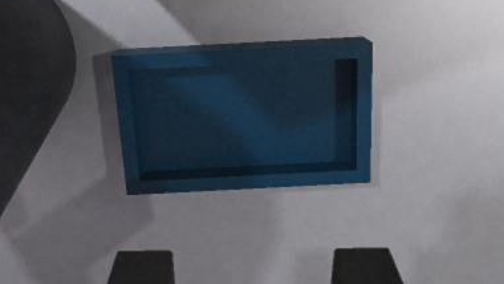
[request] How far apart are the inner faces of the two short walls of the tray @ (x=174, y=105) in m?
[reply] about 0.06 meters
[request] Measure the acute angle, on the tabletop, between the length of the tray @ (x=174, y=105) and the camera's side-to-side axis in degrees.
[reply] about 3 deg
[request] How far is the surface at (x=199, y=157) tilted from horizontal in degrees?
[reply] about 0 deg
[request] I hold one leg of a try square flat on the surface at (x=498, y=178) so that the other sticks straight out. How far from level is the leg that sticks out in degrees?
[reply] about 90 deg
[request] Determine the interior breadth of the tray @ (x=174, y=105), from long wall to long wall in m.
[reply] about 0.03 meters
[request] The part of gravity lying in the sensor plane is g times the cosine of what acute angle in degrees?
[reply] about 72 deg
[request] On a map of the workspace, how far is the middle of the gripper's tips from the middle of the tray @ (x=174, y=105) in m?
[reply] about 0.01 meters
